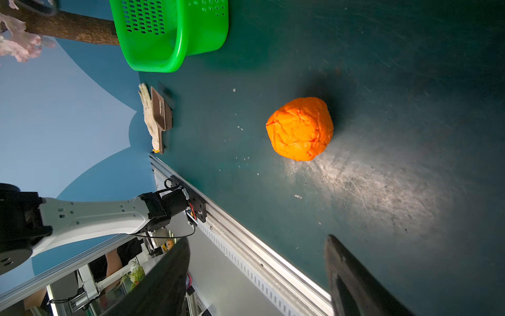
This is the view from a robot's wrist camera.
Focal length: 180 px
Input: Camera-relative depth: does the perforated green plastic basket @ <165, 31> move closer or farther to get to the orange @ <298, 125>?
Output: Closer.
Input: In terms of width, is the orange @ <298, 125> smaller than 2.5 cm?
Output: No.
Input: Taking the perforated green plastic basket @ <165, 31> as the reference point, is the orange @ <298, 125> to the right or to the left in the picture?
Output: Right.
